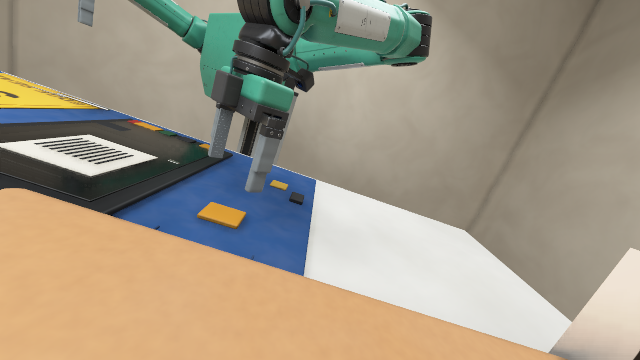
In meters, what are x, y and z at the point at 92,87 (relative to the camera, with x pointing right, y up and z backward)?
(-1.994, 0.811, -2.176)

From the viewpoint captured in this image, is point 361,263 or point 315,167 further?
point 315,167

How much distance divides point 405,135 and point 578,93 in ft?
4.047

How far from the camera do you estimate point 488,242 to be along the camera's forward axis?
2.179 metres

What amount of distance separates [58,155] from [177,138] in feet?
0.925

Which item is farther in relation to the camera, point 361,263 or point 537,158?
point 537,158

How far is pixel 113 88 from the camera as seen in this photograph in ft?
7.134

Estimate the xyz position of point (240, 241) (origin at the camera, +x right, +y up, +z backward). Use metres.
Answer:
(-0.109, -0.085, -0.342)

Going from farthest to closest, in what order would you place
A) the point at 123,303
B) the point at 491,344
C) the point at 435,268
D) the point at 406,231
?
the point at 406,231, the point at 435,268, the point at 491,344, the point at 123,303

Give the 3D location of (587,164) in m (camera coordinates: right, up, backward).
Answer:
(1.743, 0.101, -1.618)

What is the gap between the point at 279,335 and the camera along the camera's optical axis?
0.088 meters

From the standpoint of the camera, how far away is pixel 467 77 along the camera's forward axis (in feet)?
6.857

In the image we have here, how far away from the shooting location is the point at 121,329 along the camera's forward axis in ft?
0.237

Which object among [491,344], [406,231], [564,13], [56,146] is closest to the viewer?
[491,344]

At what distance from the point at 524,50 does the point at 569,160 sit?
0.968m

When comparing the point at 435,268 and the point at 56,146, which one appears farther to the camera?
the point at 435,268

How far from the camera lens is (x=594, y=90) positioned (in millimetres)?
1732

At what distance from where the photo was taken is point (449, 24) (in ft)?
6.525

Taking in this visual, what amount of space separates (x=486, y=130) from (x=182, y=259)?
2.641 metres

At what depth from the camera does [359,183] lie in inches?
92.79

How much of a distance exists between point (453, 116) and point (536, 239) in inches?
44.34

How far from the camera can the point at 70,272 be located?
8.3 cm

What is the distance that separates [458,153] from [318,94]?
137.3cm
